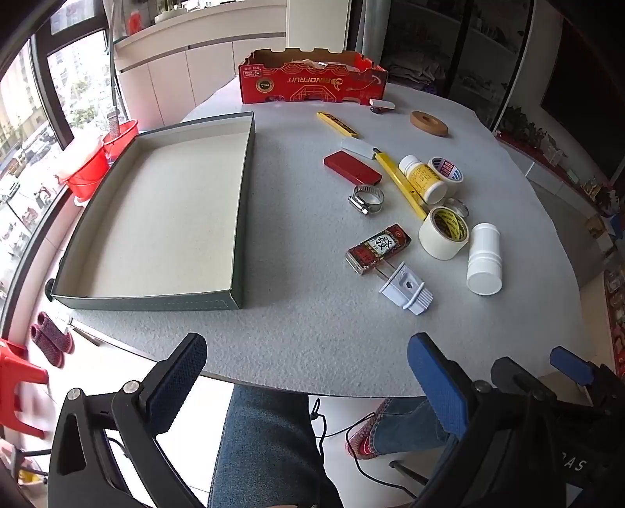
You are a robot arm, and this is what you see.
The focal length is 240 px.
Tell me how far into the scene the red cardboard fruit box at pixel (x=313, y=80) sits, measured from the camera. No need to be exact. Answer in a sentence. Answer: It's 360 millimeters away.
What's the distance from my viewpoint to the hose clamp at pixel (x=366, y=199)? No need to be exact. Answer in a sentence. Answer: The depth is 253 millimeters.
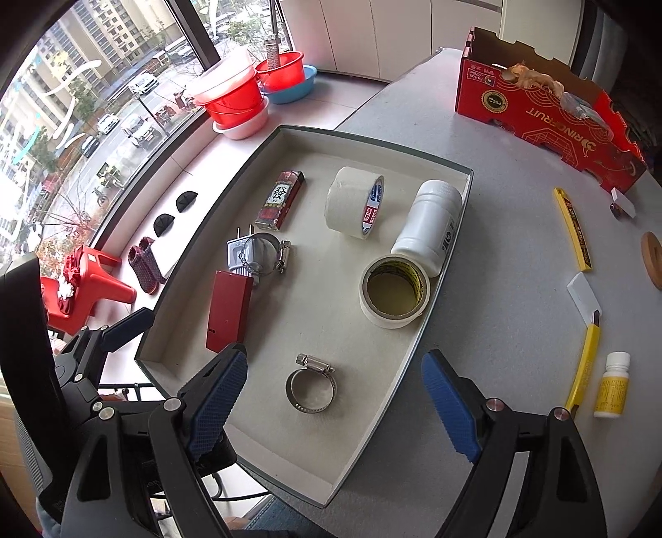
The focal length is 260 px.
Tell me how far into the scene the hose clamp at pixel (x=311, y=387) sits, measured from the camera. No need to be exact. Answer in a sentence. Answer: It's 181 millimeters away.
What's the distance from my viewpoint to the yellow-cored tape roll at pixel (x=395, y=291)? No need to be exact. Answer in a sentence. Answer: The depth is 193 millimeters.
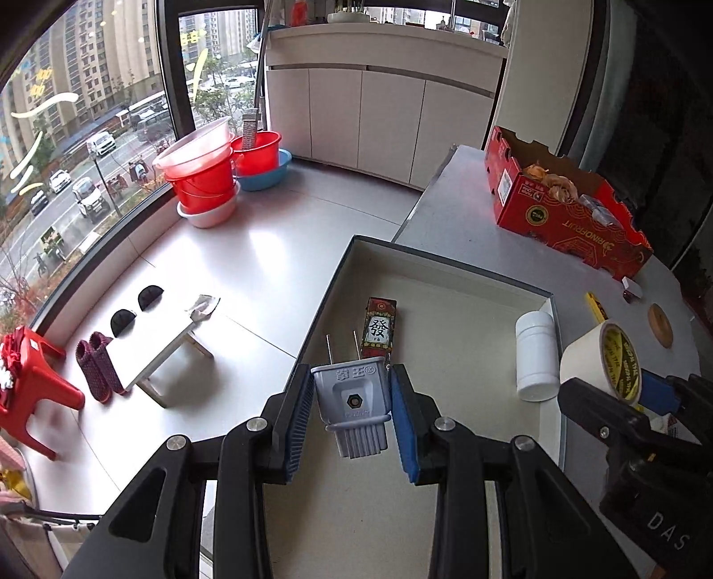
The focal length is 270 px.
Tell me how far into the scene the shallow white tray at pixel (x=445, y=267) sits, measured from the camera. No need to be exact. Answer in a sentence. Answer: It's 236 millimeters away.
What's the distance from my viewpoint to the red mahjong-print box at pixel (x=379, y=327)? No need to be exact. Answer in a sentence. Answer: The depth is 212 millimeters.
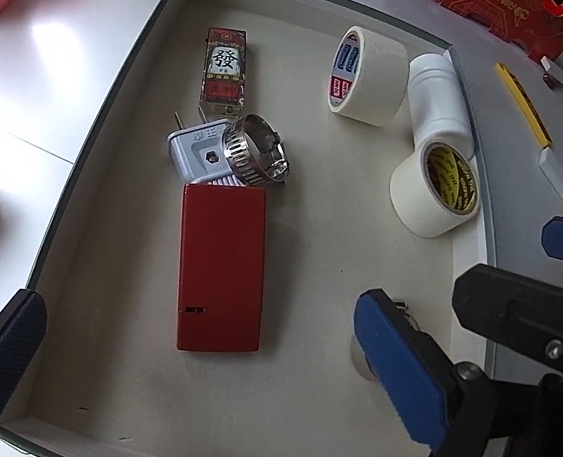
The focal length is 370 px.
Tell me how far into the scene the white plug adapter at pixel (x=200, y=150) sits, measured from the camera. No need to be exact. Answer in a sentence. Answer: It's 159 millimeters away.
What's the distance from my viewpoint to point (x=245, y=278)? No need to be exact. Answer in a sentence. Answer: The depth is 144 millimeters.
